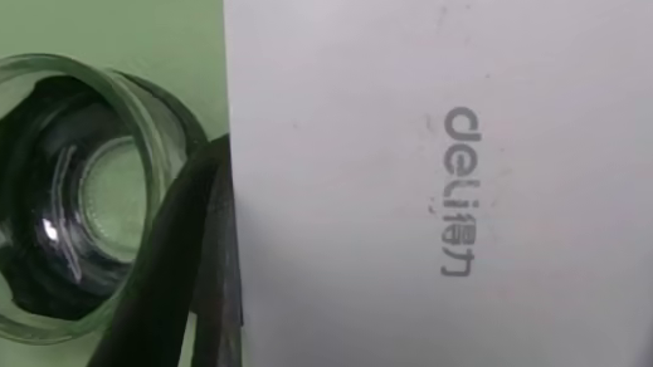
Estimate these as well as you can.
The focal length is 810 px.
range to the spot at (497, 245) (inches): 4
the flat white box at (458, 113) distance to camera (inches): 4
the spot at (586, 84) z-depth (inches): 4
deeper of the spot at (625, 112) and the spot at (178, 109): spot at (178, 109)
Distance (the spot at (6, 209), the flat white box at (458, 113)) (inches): 7
